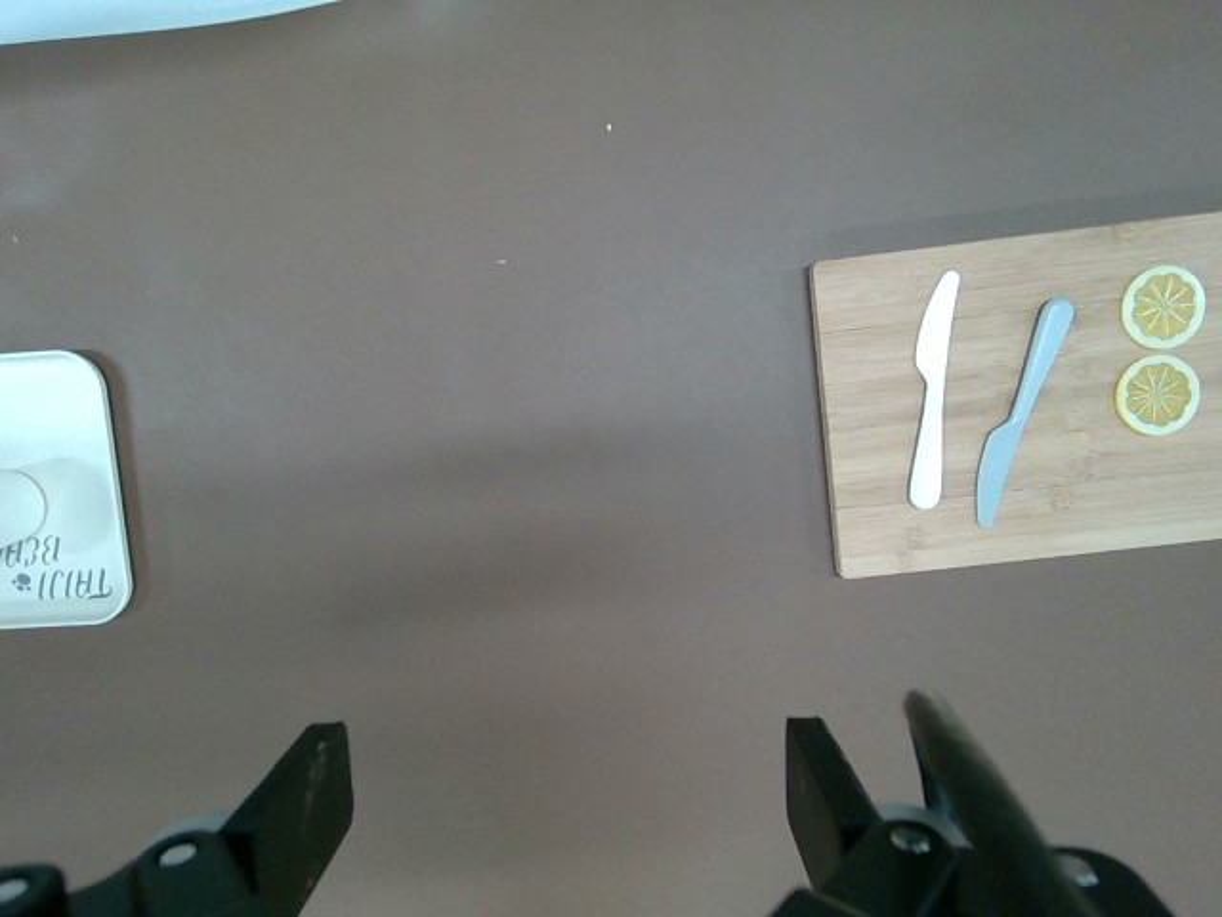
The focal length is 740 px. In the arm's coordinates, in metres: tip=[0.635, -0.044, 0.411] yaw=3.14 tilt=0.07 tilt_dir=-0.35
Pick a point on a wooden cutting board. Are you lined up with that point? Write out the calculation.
Wooden cutting board: at (879, 383)
Spot straight below the gripper: (629, 488)
Gap right in the image ≈ 0.185 m
Gap up in the image ≈ 0.078 m
Image right, in the arm's axes = (cos(yaw), sin(yaw)) = (cos(3.14), sin(3.14)) = (-1.000, 0.002)
Image up, in the arm's axes = (-sin(yaw), cos(yaw)) = (-0.002, -1.000)
Move = gap right × image right + gap up × image up = 0.185 × (-1.000, 0.002) + 0.078 × (-0.002, -1.000) = (-0.185, -0.078) m
Target = tip + move = (0.635, -0.044) + (-0.185, -0.078) = (0.450, -0.122) m
Length of the move = √((-0.185)² + (-0.078)²) = 0.201 m
Lined up (within 0.02 m)? 0.201 ≥ 0.02, so no
